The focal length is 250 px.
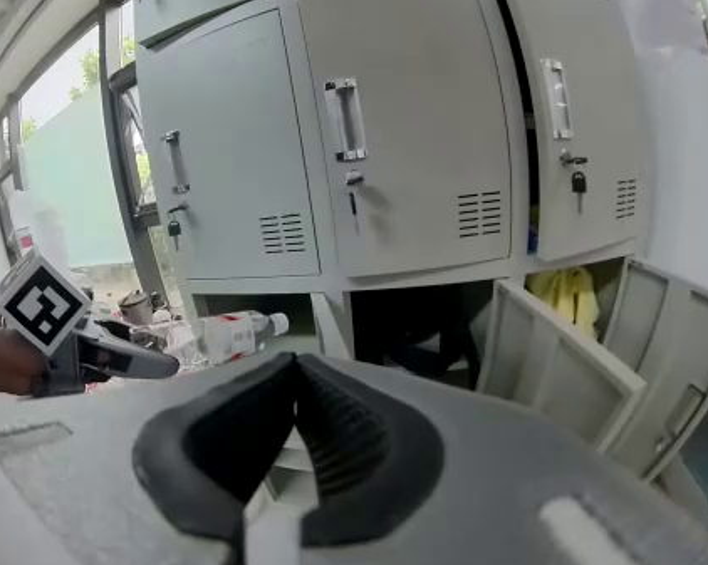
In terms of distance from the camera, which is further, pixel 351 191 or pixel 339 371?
pixel 351 191

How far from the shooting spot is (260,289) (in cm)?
41.5

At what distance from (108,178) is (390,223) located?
177.4 centimetres

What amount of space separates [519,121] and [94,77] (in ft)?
7.163

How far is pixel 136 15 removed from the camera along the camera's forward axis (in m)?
0.179

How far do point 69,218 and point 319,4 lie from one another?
2313 millimetres

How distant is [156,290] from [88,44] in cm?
187.5

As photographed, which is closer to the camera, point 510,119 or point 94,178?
point 510,119

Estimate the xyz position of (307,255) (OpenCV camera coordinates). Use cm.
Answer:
(-7.0, -4.1, 38.7)

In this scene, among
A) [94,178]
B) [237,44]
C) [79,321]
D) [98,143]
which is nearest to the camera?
[79,321]

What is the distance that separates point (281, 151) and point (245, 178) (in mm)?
70

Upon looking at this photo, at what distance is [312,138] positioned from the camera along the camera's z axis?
0.313 meters

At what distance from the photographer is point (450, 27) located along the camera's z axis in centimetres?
24.0

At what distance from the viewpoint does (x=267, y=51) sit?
253 millimetres

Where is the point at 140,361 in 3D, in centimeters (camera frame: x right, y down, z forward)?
(-20.5, 9.1, 19.8)

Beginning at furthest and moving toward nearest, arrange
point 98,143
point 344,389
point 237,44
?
point 98,143
point 237,44
point 344,389

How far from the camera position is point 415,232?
35.7 centimetres

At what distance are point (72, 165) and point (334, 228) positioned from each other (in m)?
2.131

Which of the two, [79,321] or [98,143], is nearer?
[79,321]

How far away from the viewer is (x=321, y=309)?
0.373m

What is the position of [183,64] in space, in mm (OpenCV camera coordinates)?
(-260, -347, 249)

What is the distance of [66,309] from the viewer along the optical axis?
13.1 cm

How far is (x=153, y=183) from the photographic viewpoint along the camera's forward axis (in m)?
0.336
